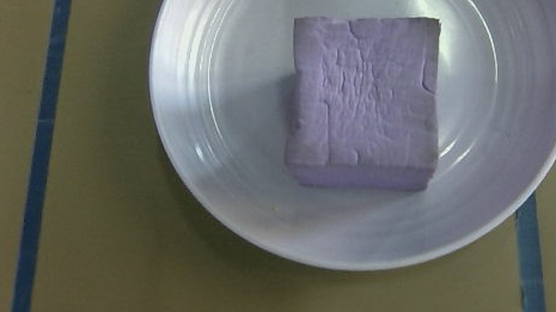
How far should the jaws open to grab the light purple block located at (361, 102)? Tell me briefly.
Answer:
In reality, the light purple block located at (361, 102) is 6.1 centimetres wide.
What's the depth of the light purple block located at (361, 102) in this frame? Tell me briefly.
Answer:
The distance between the lens and the light purple block located at (361, 102) is 23.6 centimetres.
